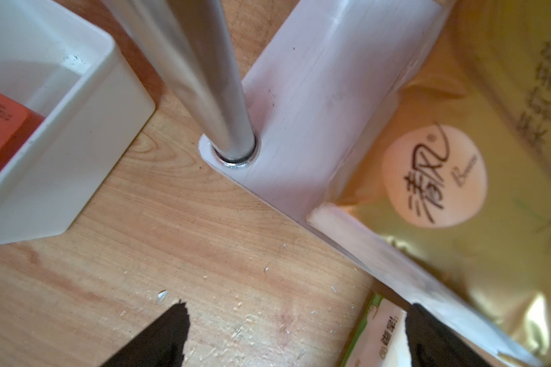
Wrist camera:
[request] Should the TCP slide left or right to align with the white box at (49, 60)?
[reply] left
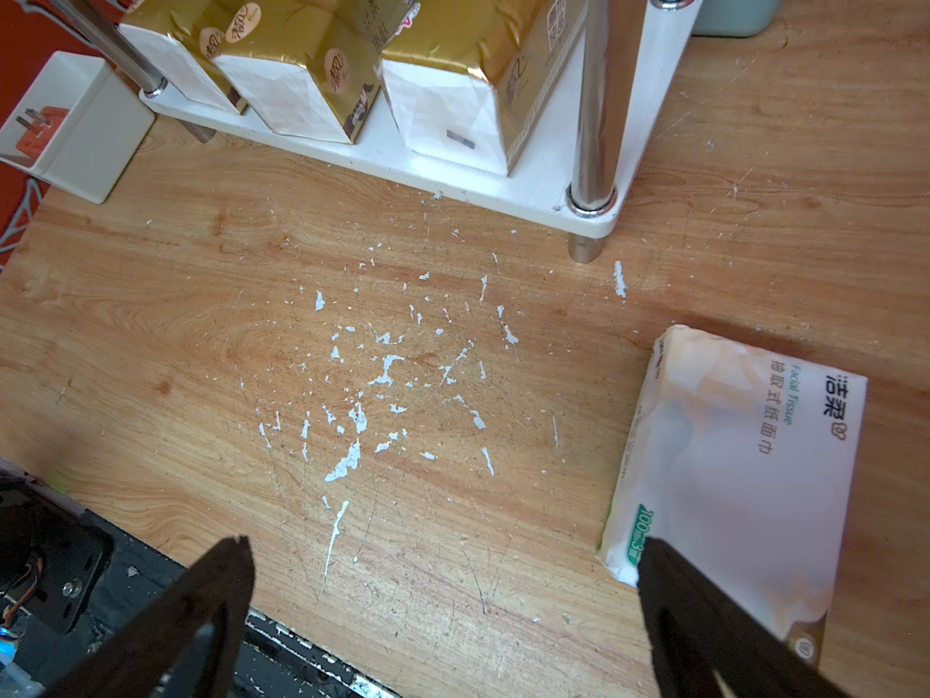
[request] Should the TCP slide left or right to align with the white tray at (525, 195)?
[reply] right
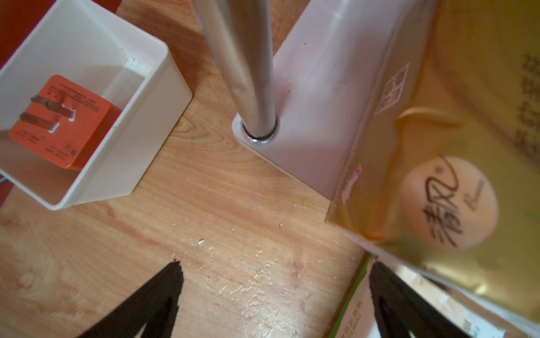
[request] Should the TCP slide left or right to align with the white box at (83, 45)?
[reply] left
